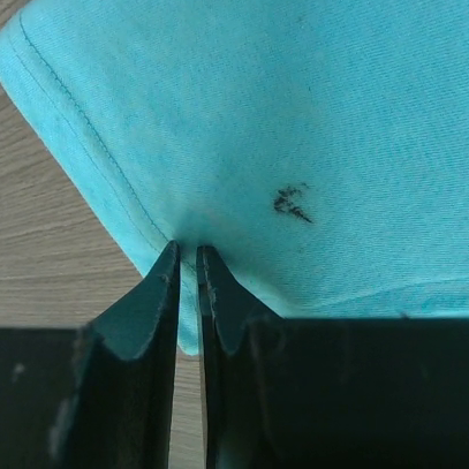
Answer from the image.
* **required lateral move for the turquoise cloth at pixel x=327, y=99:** Right.
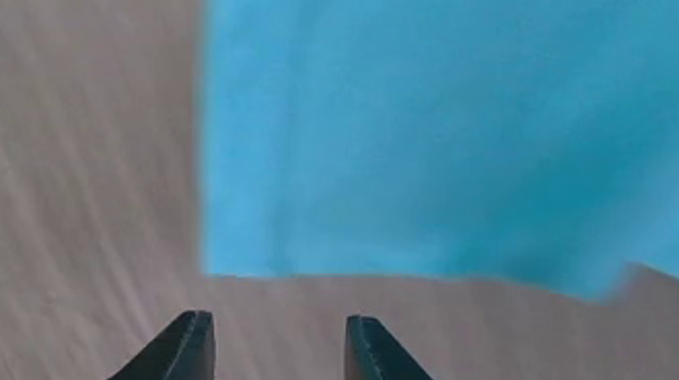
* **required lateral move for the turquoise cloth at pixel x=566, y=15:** Right.
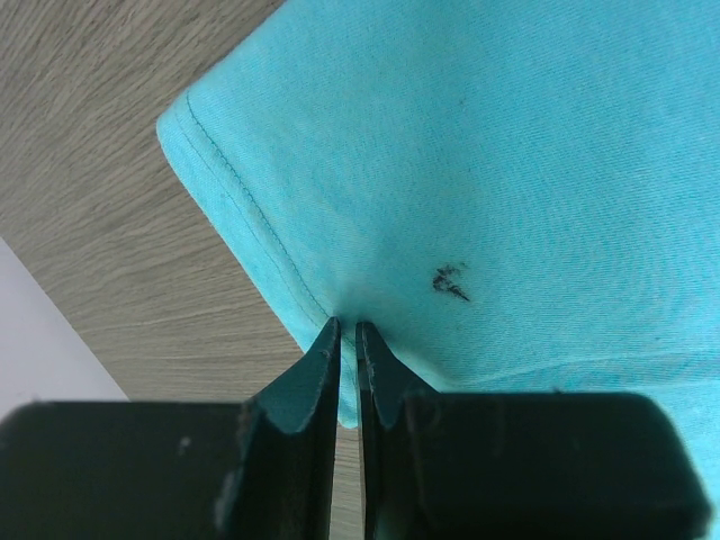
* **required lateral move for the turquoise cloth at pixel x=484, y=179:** Right.
